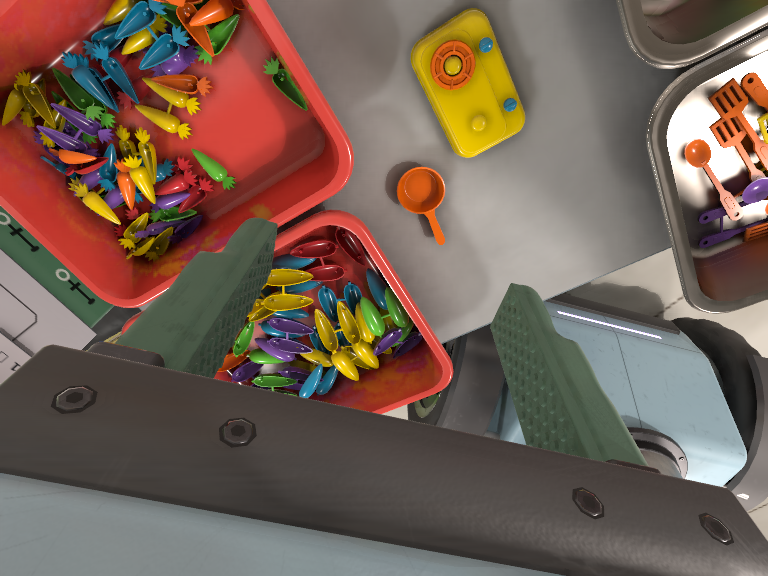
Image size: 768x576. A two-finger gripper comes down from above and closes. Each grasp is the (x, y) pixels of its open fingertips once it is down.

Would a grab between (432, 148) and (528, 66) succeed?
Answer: Yes

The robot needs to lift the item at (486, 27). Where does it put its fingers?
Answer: [[421, 116], [519, 58]]

